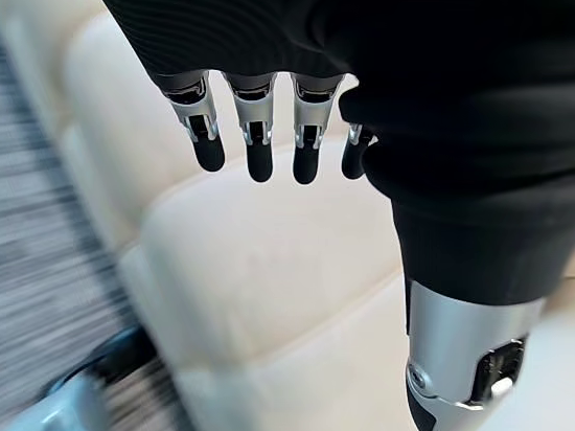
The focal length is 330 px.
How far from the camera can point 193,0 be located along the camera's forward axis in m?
0.067

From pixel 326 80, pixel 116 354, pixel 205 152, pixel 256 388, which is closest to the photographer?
pixel 326 80

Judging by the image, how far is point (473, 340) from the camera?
0.065m

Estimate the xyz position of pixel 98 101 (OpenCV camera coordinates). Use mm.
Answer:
(-188, -112, 334)

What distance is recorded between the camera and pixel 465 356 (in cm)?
6.7

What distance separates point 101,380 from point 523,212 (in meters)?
0.610

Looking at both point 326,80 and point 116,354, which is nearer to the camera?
point 326,80

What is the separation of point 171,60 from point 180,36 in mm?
11

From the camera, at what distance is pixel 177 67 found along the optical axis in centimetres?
8.9

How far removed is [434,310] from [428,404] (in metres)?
0.029

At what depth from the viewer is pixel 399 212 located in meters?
0.066

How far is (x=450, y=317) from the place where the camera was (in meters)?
0.065

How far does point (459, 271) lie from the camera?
0.060 m

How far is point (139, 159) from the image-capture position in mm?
312

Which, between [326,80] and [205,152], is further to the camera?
[205,152]

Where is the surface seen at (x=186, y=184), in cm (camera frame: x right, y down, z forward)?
(-9.0, -2.7, 29.3)

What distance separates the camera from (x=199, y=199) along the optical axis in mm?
291

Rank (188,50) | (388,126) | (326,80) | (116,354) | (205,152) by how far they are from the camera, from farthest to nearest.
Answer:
(116,354), (205,152), (326,80), (188,50), (388,126)

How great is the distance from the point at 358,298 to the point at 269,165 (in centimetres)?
17.9

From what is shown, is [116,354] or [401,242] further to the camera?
[116,354]

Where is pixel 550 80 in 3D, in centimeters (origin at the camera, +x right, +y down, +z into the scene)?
(3.4, -1.7, 4.4)

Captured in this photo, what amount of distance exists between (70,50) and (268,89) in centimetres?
32.1

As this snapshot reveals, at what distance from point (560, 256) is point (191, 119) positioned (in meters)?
0.135
